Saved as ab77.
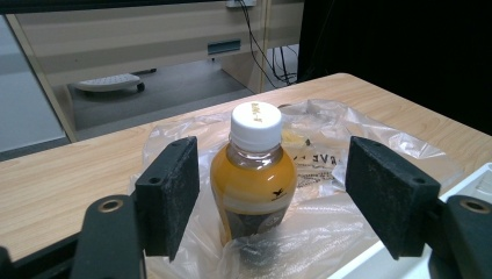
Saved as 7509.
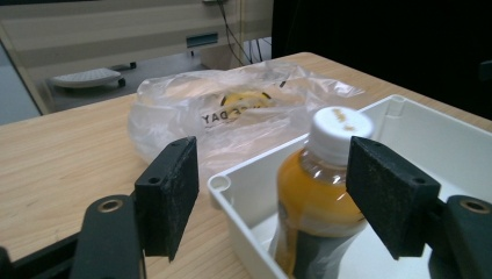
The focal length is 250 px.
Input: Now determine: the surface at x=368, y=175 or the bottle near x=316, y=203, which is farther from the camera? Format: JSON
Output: {"answer": "bottle near x=316, y=203"}
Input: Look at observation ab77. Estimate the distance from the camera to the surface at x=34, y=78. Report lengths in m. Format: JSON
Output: {"answer_m": 1.060}
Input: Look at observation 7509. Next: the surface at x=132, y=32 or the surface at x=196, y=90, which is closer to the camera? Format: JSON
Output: {"answer": "surface at x=196, y=90"}
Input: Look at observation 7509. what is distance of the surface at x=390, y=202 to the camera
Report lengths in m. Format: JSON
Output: {"answer_m": 0.073}
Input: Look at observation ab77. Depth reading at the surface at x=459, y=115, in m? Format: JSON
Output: {"answer_m": 1.142}
